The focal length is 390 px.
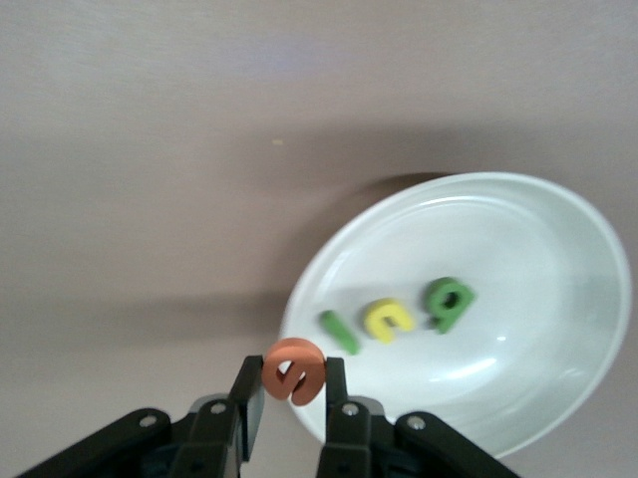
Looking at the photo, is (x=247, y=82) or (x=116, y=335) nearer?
(x=247, y=82)

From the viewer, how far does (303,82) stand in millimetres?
186

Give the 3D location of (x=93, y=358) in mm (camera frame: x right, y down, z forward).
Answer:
(-139, 72, 233)

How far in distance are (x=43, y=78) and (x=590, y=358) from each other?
33.5 cm

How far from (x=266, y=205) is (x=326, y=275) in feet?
0.16

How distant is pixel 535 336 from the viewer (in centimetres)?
24.3

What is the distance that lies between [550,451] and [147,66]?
370mm

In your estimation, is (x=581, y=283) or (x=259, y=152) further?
(x=581, y=283)

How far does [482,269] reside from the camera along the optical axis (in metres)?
0.22

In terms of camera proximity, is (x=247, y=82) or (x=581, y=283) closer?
(x=247, y=82)

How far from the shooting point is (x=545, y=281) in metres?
0.23

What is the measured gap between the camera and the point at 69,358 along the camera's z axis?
0.23 meters

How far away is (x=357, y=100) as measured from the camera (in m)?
0.19

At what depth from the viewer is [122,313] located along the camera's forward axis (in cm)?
22.3

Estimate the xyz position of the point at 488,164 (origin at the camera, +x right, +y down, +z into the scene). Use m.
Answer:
(0.091, -0.041, 0.208)

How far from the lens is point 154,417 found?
11.1 cm

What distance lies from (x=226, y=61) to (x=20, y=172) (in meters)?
0.12

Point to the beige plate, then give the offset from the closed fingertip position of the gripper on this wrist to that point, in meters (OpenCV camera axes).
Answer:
[528, 250], offset (0.130, -0.054, 0.056)
